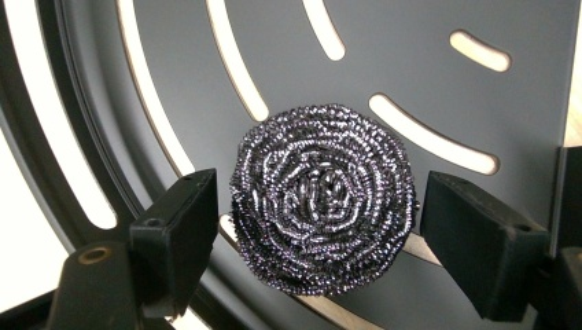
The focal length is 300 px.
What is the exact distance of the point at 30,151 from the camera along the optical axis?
3.82 inches

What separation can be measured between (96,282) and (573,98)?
0.552 ft

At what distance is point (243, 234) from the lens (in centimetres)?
8.3

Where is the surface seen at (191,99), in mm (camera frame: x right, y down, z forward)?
(-43, -28, 129)

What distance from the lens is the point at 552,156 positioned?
118mm

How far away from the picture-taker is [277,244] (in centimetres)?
8.1

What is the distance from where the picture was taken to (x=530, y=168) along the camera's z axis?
0.390 ft

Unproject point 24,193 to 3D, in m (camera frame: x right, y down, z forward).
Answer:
(-0.124, 0.013, 0.137)

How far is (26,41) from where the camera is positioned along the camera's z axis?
0.137m

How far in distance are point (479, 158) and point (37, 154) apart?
162mm

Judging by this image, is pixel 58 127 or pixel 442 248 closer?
pixel 442 248

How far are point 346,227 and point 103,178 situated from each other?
0.113 m

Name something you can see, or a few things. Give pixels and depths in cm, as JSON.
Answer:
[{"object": "steel scourer", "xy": [323, 200], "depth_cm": 7.9}]

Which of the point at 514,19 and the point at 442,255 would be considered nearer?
the point at 442,255

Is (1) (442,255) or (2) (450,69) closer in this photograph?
(1) (442,255)

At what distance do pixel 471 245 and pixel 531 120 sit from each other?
3.12 inches

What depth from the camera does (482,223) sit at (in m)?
0.069

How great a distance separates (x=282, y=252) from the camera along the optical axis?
0.266ft
